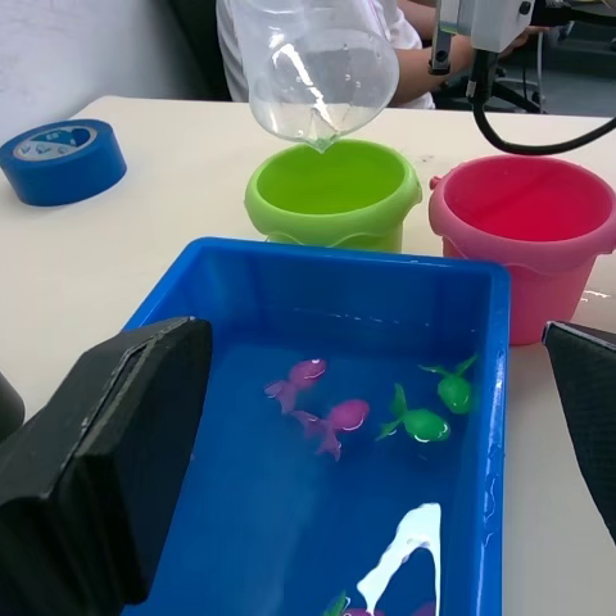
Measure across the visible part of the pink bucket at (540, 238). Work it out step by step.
Actual size: about 11.7 cm
Edges: (480, 159), (582, 293)
Size in pixels = sqrt((582 - 480)^2 + (293 - 159)^2) = 168 px
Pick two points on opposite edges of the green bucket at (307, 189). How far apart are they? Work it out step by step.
Actual size: about 11.9 cm
Edges: (247, 185), (420, 199)
Size in pixels = sqrt((420 - 247)^2 + (199 - 185)^2) = 174 px
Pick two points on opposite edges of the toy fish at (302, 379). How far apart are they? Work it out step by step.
Actual size: about 3.8 cm
Edges: (278, 399), (323, 362)
Size in pixels = sqrt((323 - 278)^2 + (399 - 362)^2) = 58 px
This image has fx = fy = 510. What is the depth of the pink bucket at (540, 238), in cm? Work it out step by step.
Distance from the camera = focal length * actual size / size in pixels = 510 * 11.7 / 168 = 35.5 cm
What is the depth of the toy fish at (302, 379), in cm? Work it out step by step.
Distance from the camera = focal length * actual size / size in pixels = 510 * 3.8 / 58 = 33.4 cm
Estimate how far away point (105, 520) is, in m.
0.061
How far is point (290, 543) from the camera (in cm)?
24.6
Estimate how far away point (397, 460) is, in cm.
27.2
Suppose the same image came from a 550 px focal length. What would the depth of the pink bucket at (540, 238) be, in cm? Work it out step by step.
Distance from the camera = focal length * actual size / size in pixels = 550 * 11.7 / 168 = 38.3 cm
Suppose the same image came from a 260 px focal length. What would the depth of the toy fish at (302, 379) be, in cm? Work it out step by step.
Distance from the camera = focal length * actual size / size in pixels = 260 * 3.8 / 58 = 17.0 cm
